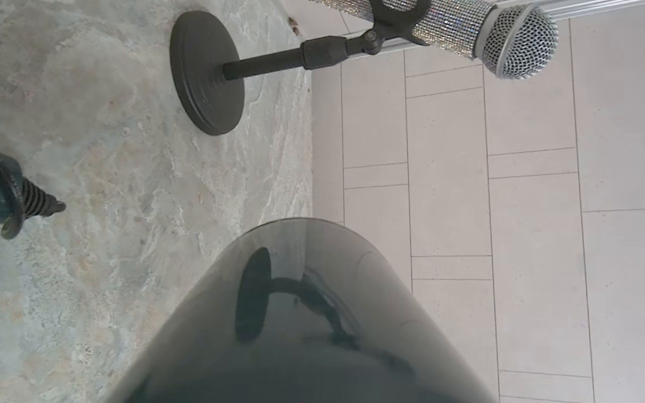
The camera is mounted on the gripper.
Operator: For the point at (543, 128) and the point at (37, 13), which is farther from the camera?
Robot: the point at (543, 128)
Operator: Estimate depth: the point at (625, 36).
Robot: 654 millimetres
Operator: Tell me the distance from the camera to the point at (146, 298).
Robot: 305 millimetres
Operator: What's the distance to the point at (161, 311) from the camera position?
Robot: 320 millimetres
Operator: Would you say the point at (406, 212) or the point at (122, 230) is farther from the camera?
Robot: the point at (406, 212)
